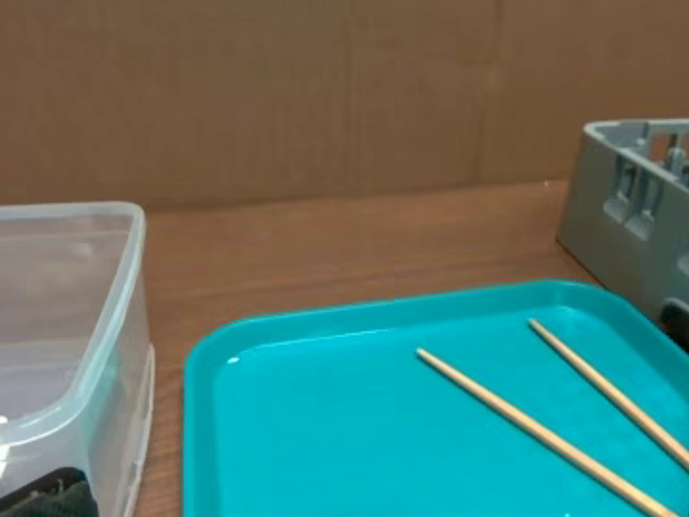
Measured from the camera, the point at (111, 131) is 0.57 m away.
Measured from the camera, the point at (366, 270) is 0.51 m away.
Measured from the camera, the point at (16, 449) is 0.20 m away.
